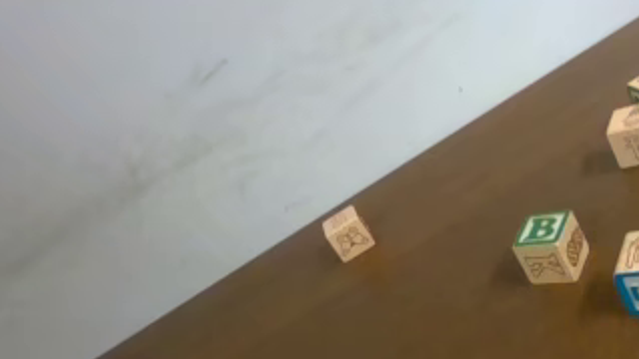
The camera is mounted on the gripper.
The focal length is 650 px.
Query: Is pixel (x=423, y=289) further back in the scene than pixel (x=171, y=279)? Return a boolean.
Result: false
Query: How far away from the viewer does pixel (x=575, y=181) sit?
Result: around 446 millimetres
Query: Find the distance between pixel (x=423, y=289) and pixel (x=493, y=263).
Result: around 52 millimetres
Query: Tell me how far it is between pixel (x=431, y=265) and pixel (x=575, y=181).
Result: around 118 millimetres
